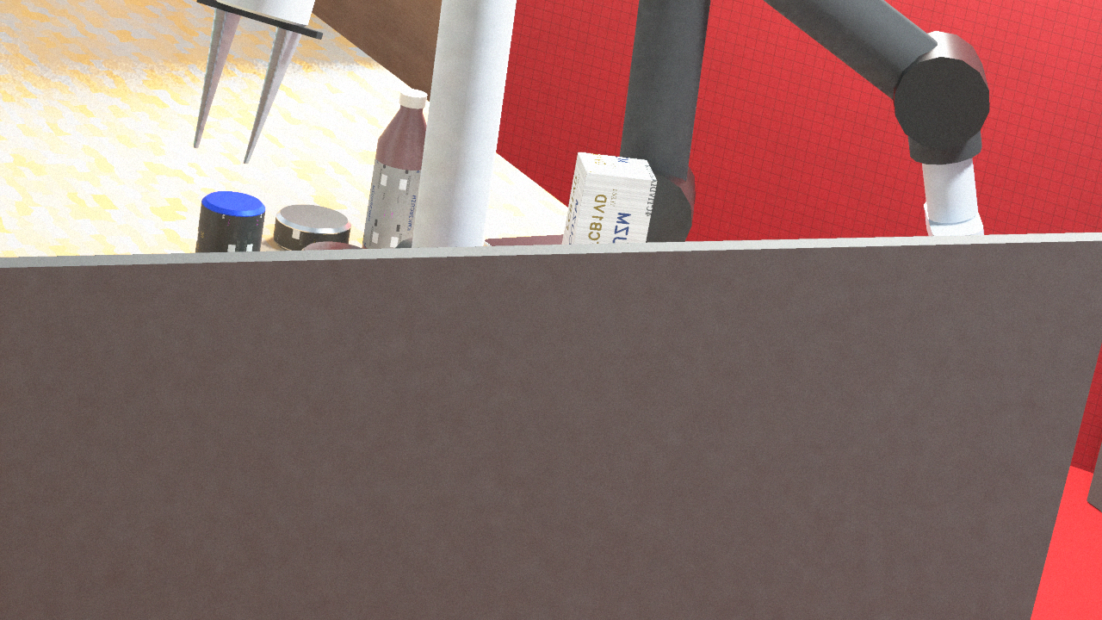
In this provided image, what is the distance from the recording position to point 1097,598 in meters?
4.531

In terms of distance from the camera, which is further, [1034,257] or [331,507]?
[1034,257]

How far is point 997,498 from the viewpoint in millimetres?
2450

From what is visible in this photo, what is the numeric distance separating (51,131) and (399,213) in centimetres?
52.7

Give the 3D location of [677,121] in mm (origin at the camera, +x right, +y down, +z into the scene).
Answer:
(134, -199, 2805)

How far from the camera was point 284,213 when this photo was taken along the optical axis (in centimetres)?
297.0

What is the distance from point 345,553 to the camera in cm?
212.7

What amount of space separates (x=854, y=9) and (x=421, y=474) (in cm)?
85.8

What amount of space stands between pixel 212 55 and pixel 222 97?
1.234 meters

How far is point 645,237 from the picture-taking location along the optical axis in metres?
2.751

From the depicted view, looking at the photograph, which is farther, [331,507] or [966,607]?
[966,607]

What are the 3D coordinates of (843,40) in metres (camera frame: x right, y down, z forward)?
(0.303, -0.279, 2.746)

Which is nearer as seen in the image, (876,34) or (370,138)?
(876,34)

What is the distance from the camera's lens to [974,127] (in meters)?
2.740

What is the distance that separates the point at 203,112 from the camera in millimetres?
2240

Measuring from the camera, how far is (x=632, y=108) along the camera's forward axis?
281.3 cm

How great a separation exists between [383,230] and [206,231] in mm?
294
